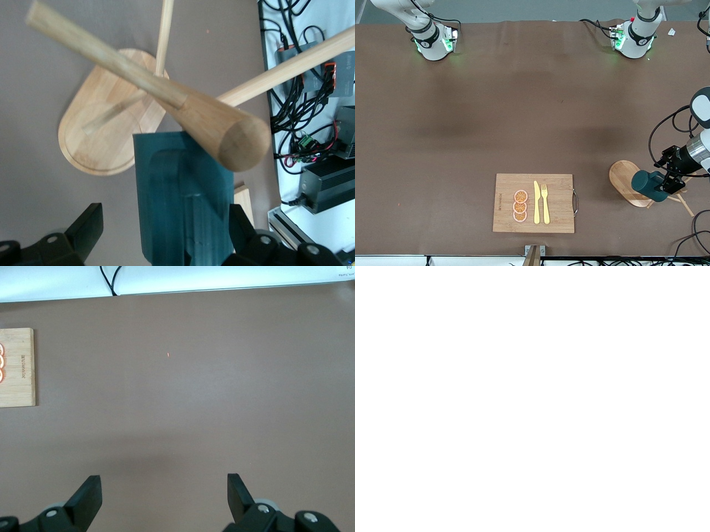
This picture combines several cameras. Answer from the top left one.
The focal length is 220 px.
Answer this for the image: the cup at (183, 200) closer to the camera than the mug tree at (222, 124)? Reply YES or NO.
NO
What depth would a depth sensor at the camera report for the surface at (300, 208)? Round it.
61 cm
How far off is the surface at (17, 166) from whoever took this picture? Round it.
33 cm
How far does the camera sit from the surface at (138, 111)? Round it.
35 cm
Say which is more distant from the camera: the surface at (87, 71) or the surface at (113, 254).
The surface at (113, 254)
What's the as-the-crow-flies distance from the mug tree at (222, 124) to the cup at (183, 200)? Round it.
7 cm
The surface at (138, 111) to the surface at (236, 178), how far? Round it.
27 cm
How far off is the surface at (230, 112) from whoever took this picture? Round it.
9 cm
